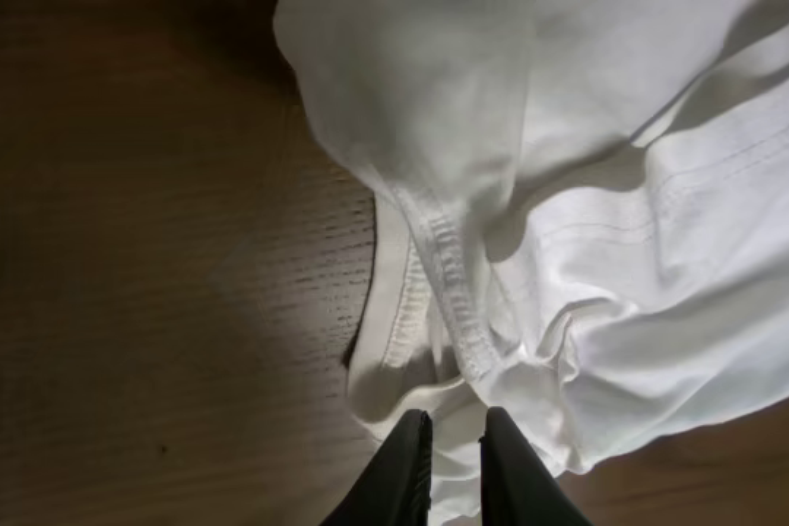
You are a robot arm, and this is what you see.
Centering the claw on the white cloth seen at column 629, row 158 means moving it 5.3 cm right and 3.9 cm up.
Counting only the direction the gripper points, the white cloth is ahead of the jaw tips by 6.6 cm.
